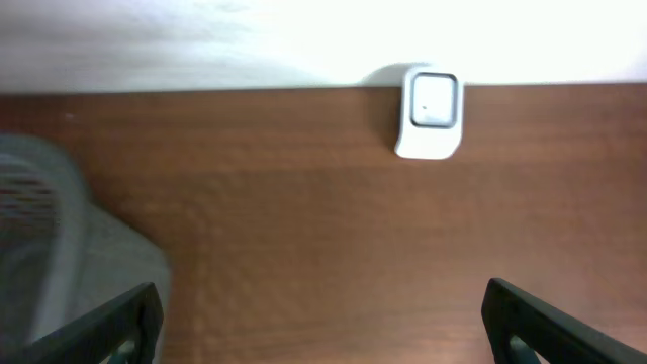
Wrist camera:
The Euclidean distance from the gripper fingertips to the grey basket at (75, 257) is 7.9 in.
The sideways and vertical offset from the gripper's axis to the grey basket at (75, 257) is 6.4 in left and 2.5 in down.
